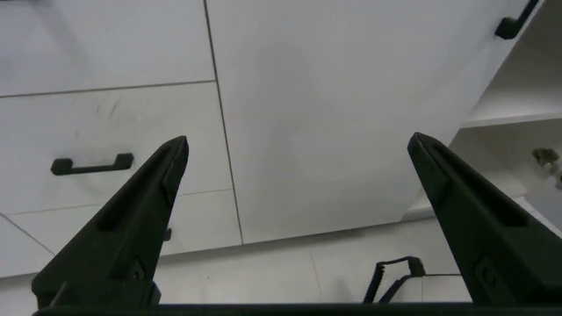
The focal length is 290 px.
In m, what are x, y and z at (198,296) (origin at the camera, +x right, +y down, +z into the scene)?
(-0.196, 0.320, 0.681)

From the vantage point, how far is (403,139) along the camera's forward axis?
0.488 meters

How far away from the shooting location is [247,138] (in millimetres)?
428

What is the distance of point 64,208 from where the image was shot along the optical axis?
467 mm

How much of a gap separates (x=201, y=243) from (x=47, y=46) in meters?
0.449

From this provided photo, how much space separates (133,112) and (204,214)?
0.251 metres

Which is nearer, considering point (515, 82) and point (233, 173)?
point (233, 173)

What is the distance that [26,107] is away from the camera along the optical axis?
0.335 meters

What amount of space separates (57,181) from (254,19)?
37.2 centimetres

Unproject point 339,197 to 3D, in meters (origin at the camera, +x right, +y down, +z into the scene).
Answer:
(0.119, 0.072, 0.585)

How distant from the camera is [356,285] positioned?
0.713 meters

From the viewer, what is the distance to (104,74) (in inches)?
12.67

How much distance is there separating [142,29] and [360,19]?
0.236 m

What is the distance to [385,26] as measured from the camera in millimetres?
337

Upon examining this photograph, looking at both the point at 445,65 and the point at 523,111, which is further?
the point at 523,111

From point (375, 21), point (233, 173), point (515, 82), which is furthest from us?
point (515, 82)

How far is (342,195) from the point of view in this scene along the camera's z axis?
1.918 ft

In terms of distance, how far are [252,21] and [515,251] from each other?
0.305 m

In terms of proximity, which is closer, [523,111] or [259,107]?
[259,107]

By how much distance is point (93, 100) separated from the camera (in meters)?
0.342

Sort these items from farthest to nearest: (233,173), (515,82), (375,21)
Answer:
(515,82) → (233,173) → (375,21)

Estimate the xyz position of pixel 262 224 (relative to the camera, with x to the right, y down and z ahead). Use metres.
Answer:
(-0.037, 0.133, 0.611)

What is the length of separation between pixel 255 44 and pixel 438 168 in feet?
0.892
